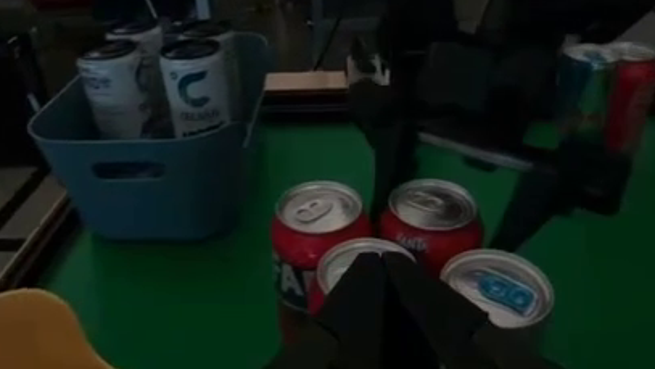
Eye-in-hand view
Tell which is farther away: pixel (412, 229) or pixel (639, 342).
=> Pixel (639, 342) is more distant.
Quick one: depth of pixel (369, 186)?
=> Roughly 56.4 centimeters from the viewpoint.
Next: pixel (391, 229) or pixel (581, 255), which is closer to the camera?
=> Looks like pixel (391, 229).
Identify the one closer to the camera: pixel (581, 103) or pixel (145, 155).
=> Closer: pixel (145, 155)
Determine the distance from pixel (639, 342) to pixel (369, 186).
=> Somewhere around 28.5 centimeters.
